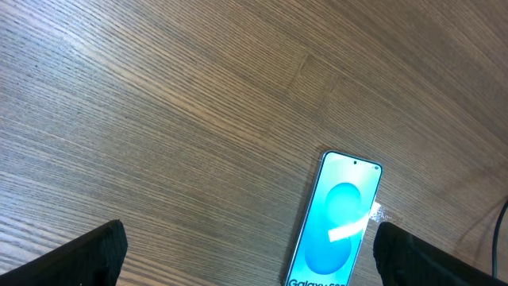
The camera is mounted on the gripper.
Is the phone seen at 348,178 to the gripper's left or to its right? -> right
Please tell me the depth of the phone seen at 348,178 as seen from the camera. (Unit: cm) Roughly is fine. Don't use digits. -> twenty-five centimetres
